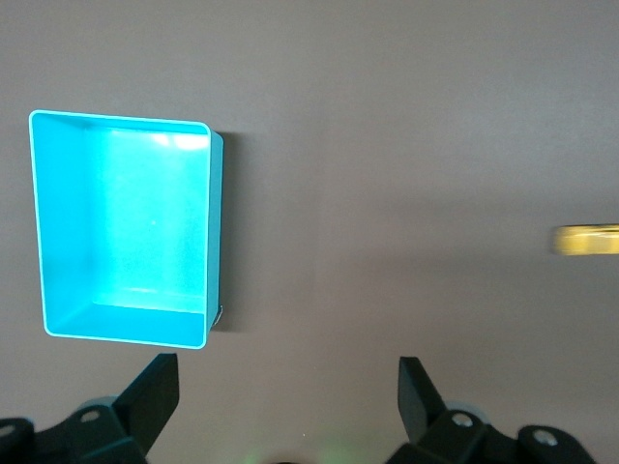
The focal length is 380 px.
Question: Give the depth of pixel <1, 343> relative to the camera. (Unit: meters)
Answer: Roughly 0.661 meters.

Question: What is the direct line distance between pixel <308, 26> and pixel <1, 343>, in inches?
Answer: Close to 29.5 inches.

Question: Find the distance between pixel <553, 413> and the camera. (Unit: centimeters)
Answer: Pixel <553, 413> sits about 66.9 centimeters away.

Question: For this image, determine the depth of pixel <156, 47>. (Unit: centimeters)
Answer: The depth is 55.8 centimeters.

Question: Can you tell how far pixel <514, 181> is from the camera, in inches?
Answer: It's 23.1 inches away.

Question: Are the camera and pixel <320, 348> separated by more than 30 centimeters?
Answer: Yes.

